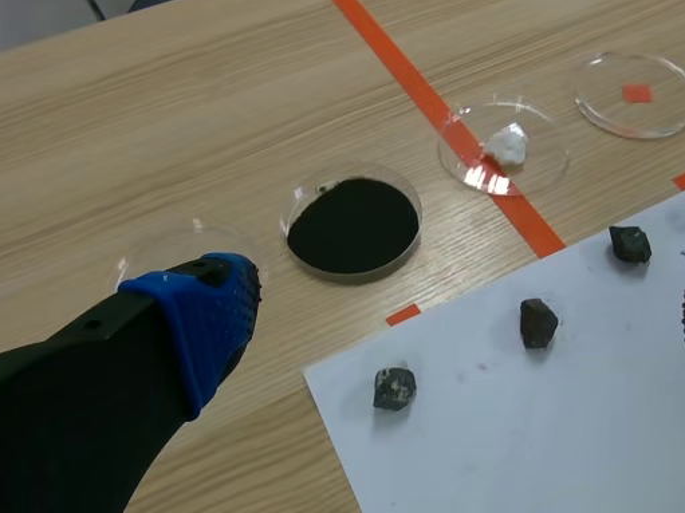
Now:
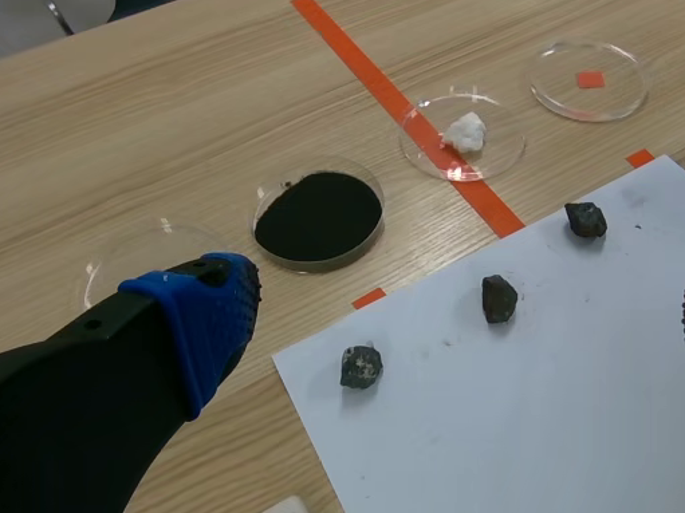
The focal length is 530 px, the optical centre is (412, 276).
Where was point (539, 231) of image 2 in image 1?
[580, 252]
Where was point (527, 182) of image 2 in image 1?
[569, 200]
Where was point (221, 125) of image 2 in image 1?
[255, 123]
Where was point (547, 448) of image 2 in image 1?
[583, 483]
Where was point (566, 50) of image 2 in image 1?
[613, 60]
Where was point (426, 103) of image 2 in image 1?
[467, 110]
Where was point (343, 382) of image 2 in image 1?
[377, 404]
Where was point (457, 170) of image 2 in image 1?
[497, 184]
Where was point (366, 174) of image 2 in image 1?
[403, 183]
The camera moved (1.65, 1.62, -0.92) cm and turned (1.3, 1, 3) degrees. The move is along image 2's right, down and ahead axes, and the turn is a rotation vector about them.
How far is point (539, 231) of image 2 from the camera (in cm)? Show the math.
Same point in image 1: (580, 252)
Lens distortion: small
With the camera's turn undone = (580, 252) rotated by (-1.3, -1, -3) degrees = (569, 256)
Parallax in x = 569 - 539 = 30 px
Pixels from centre = 569 - 412 = 157 px
Depth = (focal length · move right - pixels from centre · move ahead) / parallax = (530 · 1.65 - 157 · (-0.92)) / 30 = (874.5 - (-144.44)) / 30 = 1018.94 / 30 = 34.0 cm
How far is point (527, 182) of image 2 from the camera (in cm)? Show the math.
Same point in image 1: (569, 200)
Lens distortion: small
With the camera's turn undone = (569, 200) rotated by (-1.3, -1, -3) degrees = (555, 205)
Parallax in x = 555 - 527 = 28 px
Pixels from centre = 555 - 412 = 143 px
Depth = (focal length · move right - pixels from centre · move ahead) / parallax = (530 · 1.65 - 143 · (-0.92)) / 28 = (874.5 - (-131.56)) / 28 = 1006.06 / 28 = 35.9 cm
